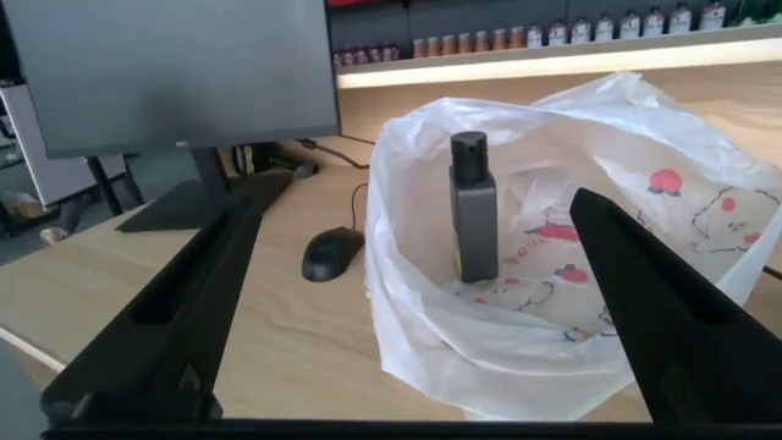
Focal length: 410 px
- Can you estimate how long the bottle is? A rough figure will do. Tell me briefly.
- The estimated length of the bottle is 138 millimetres.
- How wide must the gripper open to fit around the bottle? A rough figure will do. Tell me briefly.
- Edge to edge, the bottle spans 37 millimetres.
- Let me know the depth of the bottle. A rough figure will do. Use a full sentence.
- The bottle has a depth from the camera of 353 millimetres.
